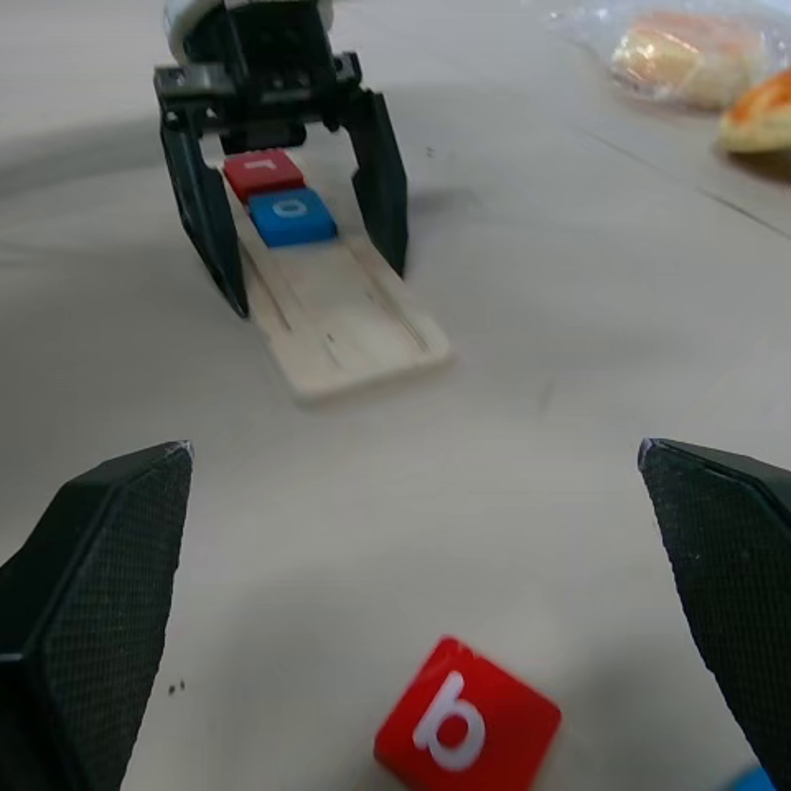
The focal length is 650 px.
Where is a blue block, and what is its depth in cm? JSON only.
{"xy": [287, 218], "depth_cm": 27.6}
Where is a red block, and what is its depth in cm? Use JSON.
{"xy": [467, 729], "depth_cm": 14.1}
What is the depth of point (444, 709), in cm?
14.3
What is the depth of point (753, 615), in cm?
7.3
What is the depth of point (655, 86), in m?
0.427
